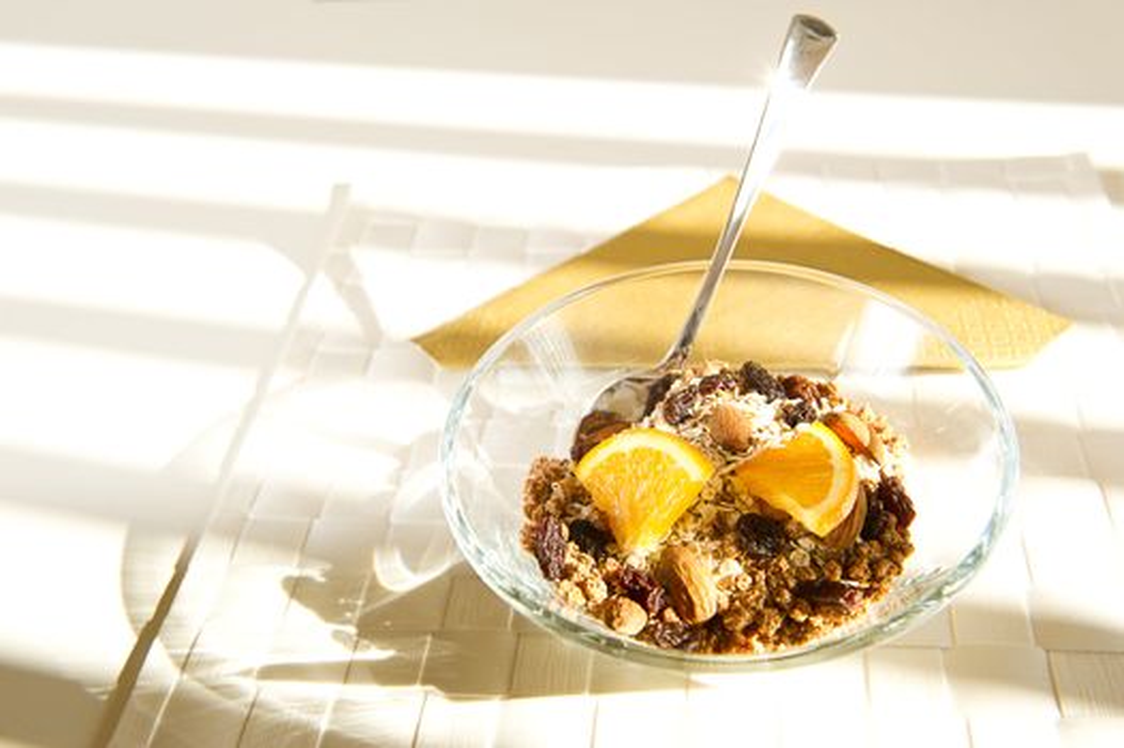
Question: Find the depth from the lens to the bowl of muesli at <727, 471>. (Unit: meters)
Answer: About 0.544 m.

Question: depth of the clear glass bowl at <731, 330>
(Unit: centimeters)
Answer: About 61.6 cm.

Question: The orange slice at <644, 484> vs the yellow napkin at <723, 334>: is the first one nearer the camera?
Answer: Yes.

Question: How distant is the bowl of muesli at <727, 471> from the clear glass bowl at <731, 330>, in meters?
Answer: About 0.085 m.

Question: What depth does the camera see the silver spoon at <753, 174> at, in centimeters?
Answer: About 58.7 cm.

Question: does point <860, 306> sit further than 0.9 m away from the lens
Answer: No.

